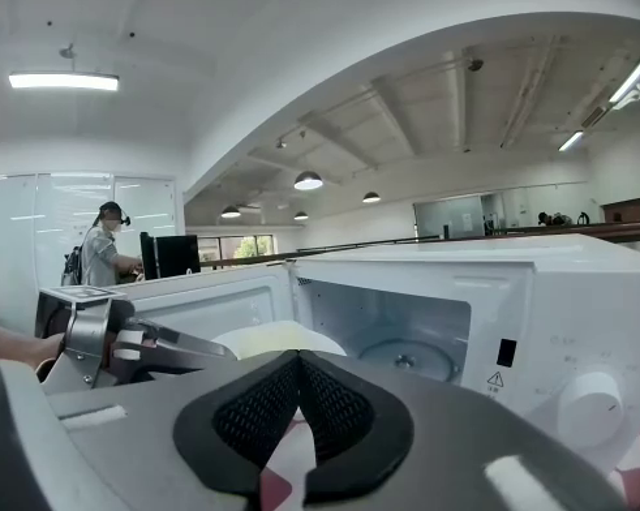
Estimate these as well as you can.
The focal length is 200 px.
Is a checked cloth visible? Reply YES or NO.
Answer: NO
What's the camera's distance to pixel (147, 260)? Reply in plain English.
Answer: The distance between the camera and pixel (147, 260) comes out to 0.96 metres.
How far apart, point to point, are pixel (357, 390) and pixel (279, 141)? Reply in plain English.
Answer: Between pixel (357, 390) and pixel (279, 141), the distance is 3.75 metres.
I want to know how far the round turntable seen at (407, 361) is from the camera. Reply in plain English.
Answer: The round turntable seen at (407, 361) sits 0.34 metres from the camera.
